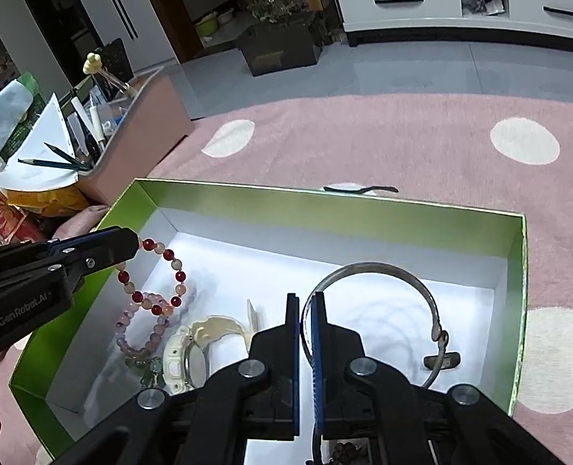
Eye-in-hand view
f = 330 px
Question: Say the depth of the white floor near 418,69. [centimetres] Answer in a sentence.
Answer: That's 119.8 cm.

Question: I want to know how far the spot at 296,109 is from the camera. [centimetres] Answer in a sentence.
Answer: The spot at 296,109 sits about 36.8 cm away.

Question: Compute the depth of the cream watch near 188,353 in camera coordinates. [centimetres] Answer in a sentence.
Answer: The camera is 18.2 cm from the cream watch near 188,353.

